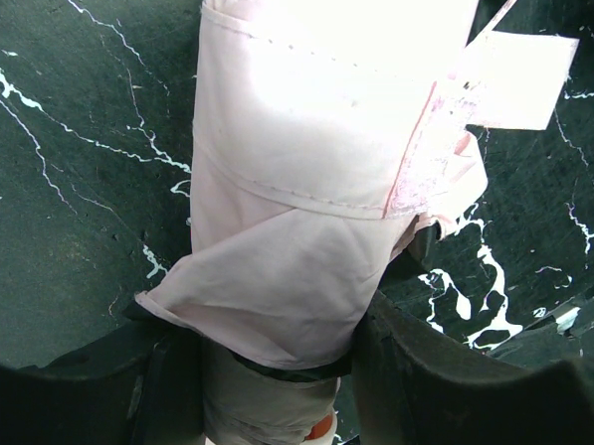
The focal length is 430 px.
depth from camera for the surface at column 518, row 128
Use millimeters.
Around 153mm.
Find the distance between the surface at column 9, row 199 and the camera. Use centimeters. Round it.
Close to 12cm.
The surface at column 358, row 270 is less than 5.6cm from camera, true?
nope
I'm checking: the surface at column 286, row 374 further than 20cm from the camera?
nope
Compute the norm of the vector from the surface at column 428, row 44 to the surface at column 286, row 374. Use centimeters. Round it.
About 8cm, straight-line.
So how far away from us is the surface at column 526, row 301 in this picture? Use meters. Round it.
About 0.19m.
